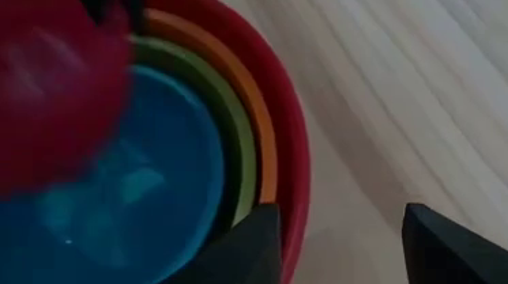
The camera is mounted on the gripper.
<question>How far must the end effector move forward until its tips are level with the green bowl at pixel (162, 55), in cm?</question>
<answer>16.4</answer>
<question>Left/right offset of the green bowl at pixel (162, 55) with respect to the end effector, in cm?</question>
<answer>8.8 to the left</answer>
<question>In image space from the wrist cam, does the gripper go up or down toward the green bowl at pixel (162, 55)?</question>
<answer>up</answer>
